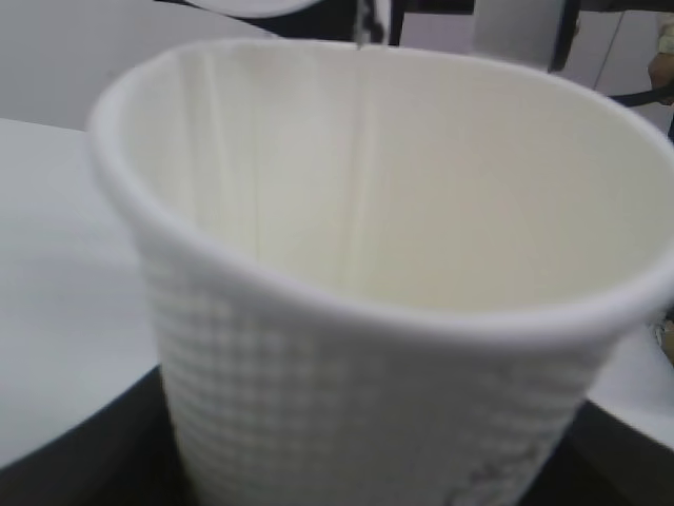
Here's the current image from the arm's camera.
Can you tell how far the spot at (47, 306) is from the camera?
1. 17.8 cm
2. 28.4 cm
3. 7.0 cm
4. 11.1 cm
2
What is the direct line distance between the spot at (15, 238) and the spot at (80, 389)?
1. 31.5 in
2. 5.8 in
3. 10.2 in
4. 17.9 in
2
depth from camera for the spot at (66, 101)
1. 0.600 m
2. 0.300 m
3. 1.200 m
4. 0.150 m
1
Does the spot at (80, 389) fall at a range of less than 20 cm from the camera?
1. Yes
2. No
2
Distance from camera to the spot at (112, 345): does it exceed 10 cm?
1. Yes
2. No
1
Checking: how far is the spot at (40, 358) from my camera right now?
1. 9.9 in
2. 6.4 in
1
